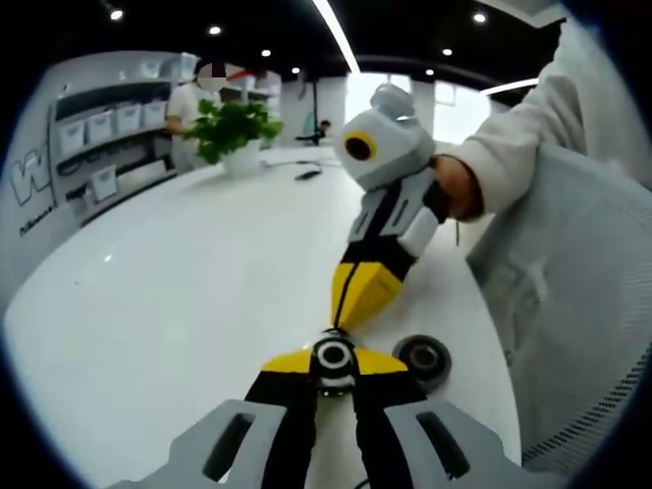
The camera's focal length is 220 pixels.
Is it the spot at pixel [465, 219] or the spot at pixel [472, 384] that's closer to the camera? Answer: The spot at pixel [472, 384].
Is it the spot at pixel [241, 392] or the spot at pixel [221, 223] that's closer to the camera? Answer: The spot at pixel [241, 392].
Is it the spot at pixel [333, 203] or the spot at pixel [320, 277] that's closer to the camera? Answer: The spot at pixel [320, 277].
